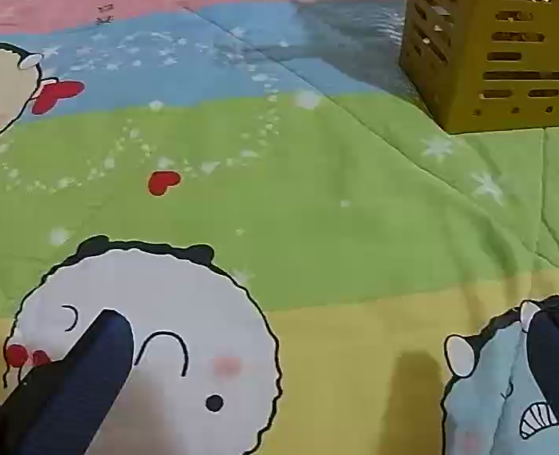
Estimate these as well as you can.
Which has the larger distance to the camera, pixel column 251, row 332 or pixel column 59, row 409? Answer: Pixel column 251, row 332
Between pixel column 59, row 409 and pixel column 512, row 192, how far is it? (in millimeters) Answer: 188 mm
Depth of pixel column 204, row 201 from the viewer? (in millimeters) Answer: 193 mm
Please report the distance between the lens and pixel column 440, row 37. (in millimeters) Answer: 212 mm
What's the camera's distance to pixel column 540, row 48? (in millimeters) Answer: 194 mm
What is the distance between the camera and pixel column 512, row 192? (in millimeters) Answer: 193 mm
